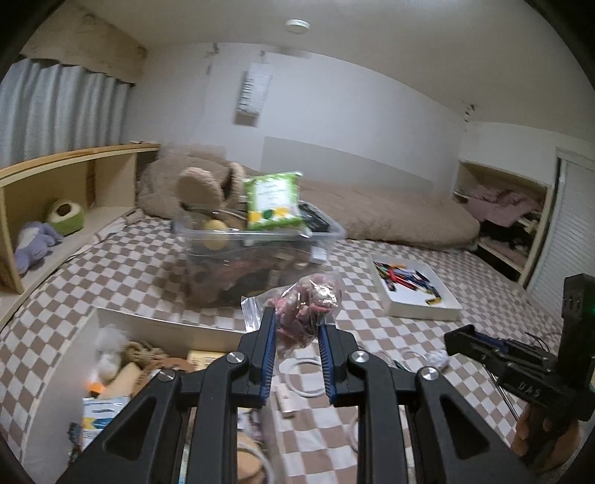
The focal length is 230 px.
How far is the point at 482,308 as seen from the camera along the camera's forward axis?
2.103ft

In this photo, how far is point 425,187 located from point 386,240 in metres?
0.669

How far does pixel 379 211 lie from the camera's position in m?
1.035

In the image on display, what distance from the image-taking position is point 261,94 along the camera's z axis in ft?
2.985

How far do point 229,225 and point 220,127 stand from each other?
2.964 ft

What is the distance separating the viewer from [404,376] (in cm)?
6.8

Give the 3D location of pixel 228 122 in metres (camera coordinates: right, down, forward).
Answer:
(-0.355, -0.708, 1.032)

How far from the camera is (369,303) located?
23.88 inches

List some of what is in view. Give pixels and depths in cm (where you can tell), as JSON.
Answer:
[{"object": "open white box", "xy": [164, 325], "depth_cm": 26.7}, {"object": "wooden shelf", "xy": [67, 194]}]

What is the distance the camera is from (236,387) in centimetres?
6.8

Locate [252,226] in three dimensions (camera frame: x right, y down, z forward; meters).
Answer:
(-0.084, -0.056, 0.439)

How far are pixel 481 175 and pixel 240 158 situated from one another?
1761 mm

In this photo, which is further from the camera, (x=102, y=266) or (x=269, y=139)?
(x=269, y=139)

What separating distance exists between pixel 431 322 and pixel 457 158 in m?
1.444

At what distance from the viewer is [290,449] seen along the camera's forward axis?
23.0 centimetres

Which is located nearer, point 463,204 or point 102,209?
point 102,209

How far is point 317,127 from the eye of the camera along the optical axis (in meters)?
1.115

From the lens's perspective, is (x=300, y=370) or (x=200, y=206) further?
(x=200, y=206)
